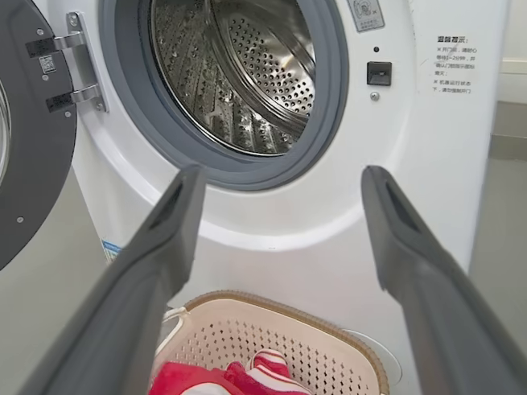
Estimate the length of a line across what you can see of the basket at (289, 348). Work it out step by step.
Real span ≈ 28.4 cm
Edge pixels: (172, 330), (381, 363)
Span in the image = √((381 − 172)² + (363 − 330)²) = 212 px
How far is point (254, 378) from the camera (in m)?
0.53
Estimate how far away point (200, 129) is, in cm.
62.8
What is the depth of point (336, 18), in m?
0.37
